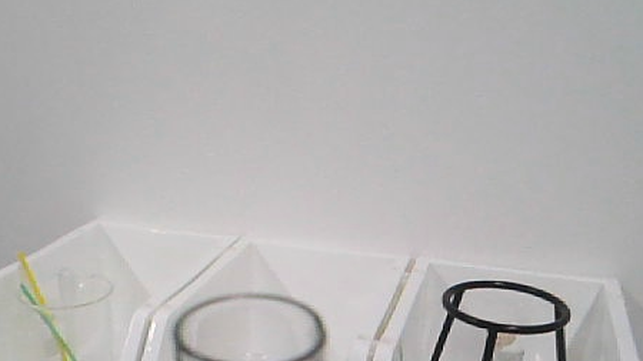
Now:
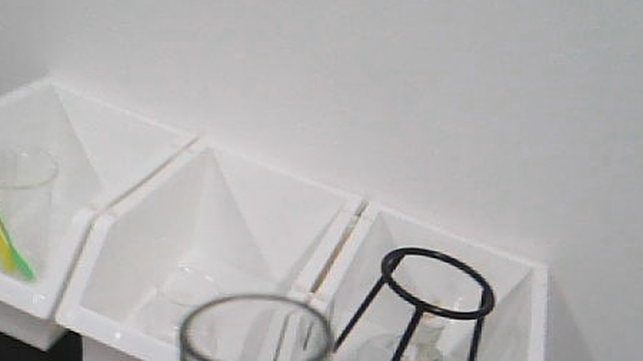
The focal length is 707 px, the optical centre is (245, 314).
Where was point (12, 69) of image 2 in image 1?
[61, 217]
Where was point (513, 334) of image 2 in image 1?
[601, 351]
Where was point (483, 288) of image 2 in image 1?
[554, 304]
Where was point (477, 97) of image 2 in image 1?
[497, 133]
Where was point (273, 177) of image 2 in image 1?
[317, 257]
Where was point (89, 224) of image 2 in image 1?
[147, 320]
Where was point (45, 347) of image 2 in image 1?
out of view
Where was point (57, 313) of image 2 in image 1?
out of view
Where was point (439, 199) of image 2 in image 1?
[486, 239]
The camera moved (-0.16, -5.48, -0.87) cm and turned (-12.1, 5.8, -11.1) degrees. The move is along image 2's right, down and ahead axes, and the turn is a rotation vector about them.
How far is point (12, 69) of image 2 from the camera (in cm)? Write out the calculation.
Same point in image 1: (61, 217)
Lens distortion: small
Corrected for the turn = (61, 217) rotated by (12.1, -5.8, 11.1) degrees = (9, 8)
Parallax in y = 8 - 69 = -61 px
Pixels from centre = 8 - 314 = -306 px
Depth = (focal length * move down - pixels from centre * move ahead) / parallax = (707 * (-5.48) - (-306) * (-0.87)) / (-61) = (-3874.36 - 266.22) / (-61) = -4140.58 / (-61) = 67.9 cm
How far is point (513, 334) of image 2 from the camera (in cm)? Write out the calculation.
Same point in image 1: (601, 351)
Lens distortion: small
Corrected for the turn = (601, 351) rotated by (12.1, -5.8, 11.1) degrees = (517, 262)
Parallax in y = 262 - 334 = -72 px
Pixels from centre = 262 - 314 = -52 px
Depth = (focal length * move down - pixels from centre * move ahead) / parallax = (707 * (-5.48) - (-52) * (-0.87)) / (-72) = (-3874.36 - 45.24) / (-72) = -3919.6 / (-72) = 54.4 cm
